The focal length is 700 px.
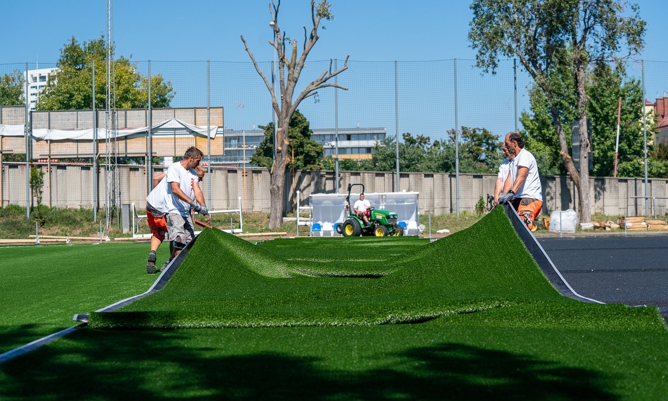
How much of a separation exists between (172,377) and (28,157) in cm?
2325

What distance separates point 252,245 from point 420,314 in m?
3.96

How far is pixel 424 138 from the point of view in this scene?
183ft

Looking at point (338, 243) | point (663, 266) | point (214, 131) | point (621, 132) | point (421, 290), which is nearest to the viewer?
point (421, 290)

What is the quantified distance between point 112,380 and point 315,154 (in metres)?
35.5

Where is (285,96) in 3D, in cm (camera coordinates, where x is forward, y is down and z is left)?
(2652, -392, 185)

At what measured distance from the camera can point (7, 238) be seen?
68.9 ft

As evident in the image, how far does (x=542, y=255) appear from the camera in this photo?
6445 mm

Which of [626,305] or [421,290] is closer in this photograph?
[626,305]

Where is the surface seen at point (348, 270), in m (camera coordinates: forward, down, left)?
(7.44, 0.74, -0.15)

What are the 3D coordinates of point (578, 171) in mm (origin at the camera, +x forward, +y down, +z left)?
(29328, -1225, -10184)

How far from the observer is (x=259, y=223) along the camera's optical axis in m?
25.9

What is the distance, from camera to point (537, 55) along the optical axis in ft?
93.1

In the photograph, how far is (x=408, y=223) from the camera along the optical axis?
68.3ft

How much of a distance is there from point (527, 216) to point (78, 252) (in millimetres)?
8333

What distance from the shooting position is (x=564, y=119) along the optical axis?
42938 mm

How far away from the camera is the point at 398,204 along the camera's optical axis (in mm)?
21297

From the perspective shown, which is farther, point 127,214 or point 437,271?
point 127,214

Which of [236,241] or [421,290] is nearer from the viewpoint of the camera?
[421,290]

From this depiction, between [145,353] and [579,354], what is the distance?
2.21m

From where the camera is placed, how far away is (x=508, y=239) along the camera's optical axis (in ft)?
21.9

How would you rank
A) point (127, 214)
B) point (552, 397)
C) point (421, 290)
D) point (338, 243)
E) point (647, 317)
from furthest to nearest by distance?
point (127, 214), point (338, 243), point (421, 290), point (647, 317), point (552, 397)

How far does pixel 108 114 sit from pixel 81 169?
245 centimetres
